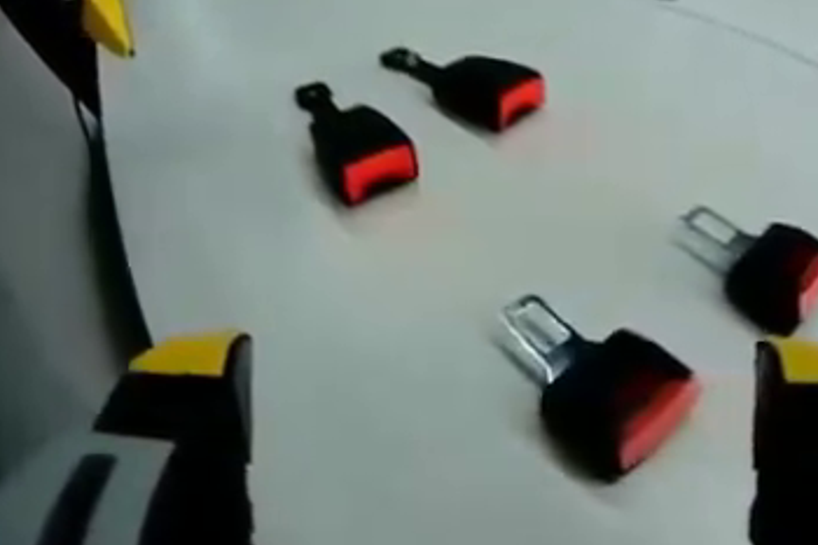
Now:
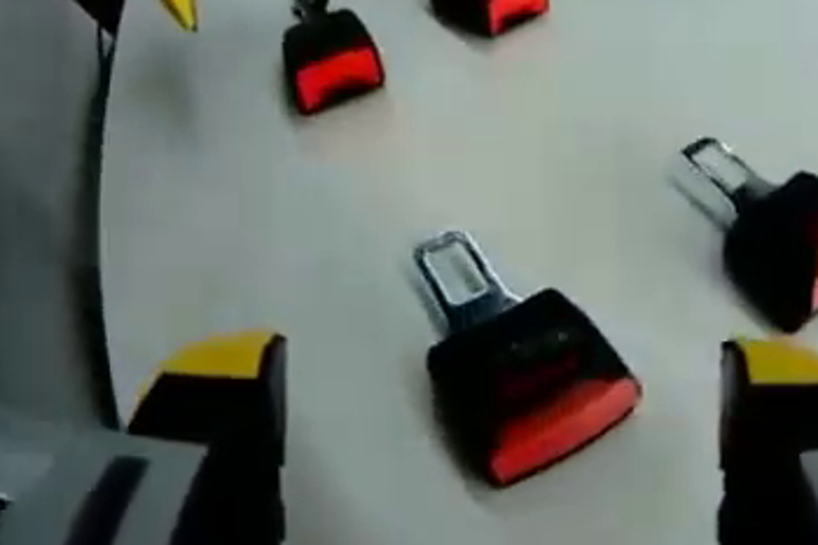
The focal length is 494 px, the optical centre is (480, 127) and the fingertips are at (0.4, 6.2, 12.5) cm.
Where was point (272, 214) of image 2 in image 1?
[346, 295]
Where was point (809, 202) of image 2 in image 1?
[784, 245]
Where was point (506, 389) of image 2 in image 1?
[616, 402]
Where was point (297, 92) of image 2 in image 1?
[341, 186]
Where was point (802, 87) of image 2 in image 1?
[759, 155]
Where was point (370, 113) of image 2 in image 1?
[409, 202]
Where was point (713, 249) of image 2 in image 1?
[716, 289]
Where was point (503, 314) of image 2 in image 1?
[595, 351]
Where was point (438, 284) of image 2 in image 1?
[524, 336]
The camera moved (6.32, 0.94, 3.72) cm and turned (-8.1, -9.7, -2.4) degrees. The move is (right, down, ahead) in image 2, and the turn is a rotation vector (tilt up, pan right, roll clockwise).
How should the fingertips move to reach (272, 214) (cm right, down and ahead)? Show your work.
Match in image 1: (346, 295)
Lens distortion: large, but it mostly cancels out here
Without the rotation = (346, 295) rotated by (8.1, 9.7, 2.4) degrees = (431, 213)
Parallax in x = 431 - 272 = 159 px
Pixels from centre = 431 - 480 = -49 px
Depth = (focal length · move right - pixels from centre · move ahead) / parallax = (494 · 6.32 - (-49) · 3.72) / 159 = (3122.08 - (-182.28)) / 159 = 3304.36 / 159 = 20.8 cm
Right of the camera ≈ -9.5 cm
Down from the camera ≈ 3.9 cm
Offset = (right, down, depth) - fingertips = (-9.5, 3.9, 20.8) - (0.4, 6.2, 12.5) = (-9.9, -2.3, 8.3) cm
Would the fingertips close on that exact spot? no
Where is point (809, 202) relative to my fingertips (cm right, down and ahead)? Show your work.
Match in image 1: (784, 245)
Lens distortion: too large to triangulate
Depth ≈ 14.2 cm
Right of the camera ≈ 11.4 cm
Down from the camera ≈ 2.6 cm
Offset = (right, down, depth) - fingertips = (11.4, 2.6, 14.2) - (0.4, 6.2, 12.5) = (11.0, -3.6, 1.7) cm
Would the fingertips close on that exact spot? no
